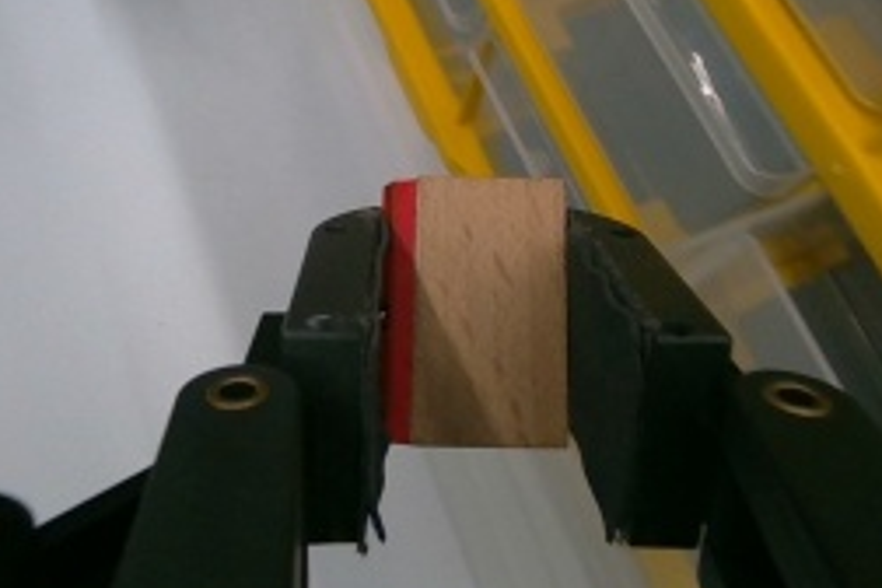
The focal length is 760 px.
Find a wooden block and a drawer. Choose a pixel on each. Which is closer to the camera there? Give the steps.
Wooden block: pixel (474, 267), depth ≈ 8.3 cm
Drawer: pixel (614, 64), depth ≈ 22.9 cm
Depths: 8.3 < 22.9
Closer to the camera: wooden block
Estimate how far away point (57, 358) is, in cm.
33.2
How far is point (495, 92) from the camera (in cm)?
28.8
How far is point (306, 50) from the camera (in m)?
0.401
